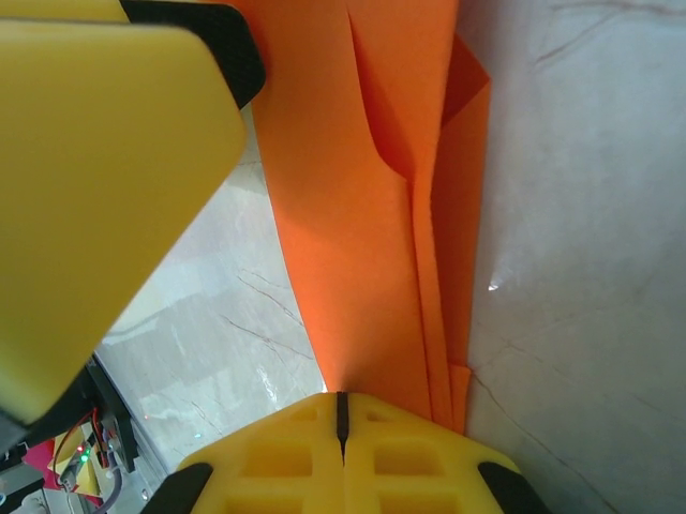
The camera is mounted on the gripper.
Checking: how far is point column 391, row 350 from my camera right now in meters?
Around 0.075 m.
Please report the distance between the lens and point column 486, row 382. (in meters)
Approximately 0.066 m.
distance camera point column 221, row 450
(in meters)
0.067 m from the camera.
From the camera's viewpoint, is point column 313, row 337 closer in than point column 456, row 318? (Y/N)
N
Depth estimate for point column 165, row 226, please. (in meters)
It's roughly 0.047 m from the lens.
